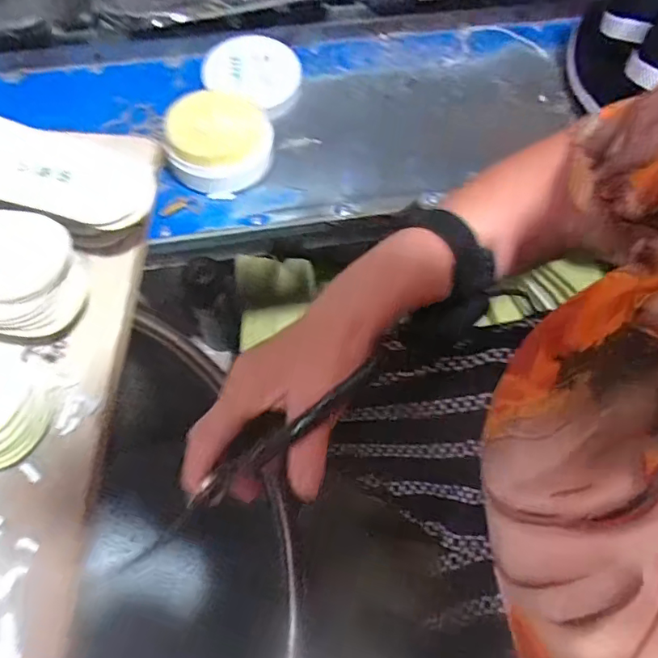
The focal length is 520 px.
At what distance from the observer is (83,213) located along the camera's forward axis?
14.47 inches

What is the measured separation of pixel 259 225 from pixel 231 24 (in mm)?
276

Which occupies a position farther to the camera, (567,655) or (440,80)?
(440,80)

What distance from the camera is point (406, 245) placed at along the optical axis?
30.0 cm

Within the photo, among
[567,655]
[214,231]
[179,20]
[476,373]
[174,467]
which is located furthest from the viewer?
[174,467]

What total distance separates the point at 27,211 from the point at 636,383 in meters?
0.386

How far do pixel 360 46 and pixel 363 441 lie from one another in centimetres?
45.0

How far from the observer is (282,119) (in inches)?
21.41

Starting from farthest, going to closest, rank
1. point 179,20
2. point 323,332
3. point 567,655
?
1. point 179,20
2. point 323,332
3. point 567,655

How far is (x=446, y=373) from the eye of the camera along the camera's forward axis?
1.433 feet

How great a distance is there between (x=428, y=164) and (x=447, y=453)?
0.966 ft

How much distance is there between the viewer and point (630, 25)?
508 millimetres

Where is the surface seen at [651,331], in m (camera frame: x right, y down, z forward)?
(0.123, 0.001, 0.197)

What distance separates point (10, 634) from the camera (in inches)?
12.21

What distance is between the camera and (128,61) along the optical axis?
0.599m

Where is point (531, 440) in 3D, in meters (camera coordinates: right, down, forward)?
(0.094, 0.052, 0.240)

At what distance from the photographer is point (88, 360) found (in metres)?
0.389

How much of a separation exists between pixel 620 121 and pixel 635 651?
24.2 cm

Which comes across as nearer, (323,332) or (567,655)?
(567,655)

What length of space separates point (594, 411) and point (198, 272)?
746 millimetres

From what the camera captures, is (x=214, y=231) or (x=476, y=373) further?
(x=214, y=231)

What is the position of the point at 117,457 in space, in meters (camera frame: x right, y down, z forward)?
(-0.363, 0.221, 0.889)

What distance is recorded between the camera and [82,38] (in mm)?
586
